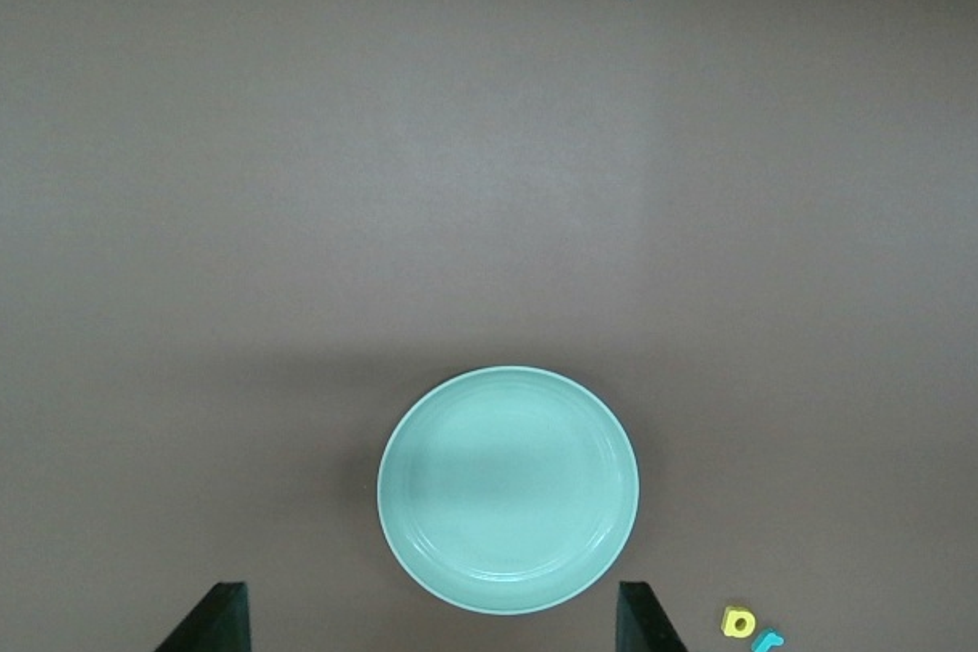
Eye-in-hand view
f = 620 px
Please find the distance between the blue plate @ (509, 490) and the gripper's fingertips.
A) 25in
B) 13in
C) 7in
B
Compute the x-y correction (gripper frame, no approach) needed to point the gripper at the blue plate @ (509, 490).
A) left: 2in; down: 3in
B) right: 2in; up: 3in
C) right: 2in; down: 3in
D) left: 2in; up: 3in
C
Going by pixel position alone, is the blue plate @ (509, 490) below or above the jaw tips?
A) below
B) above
B
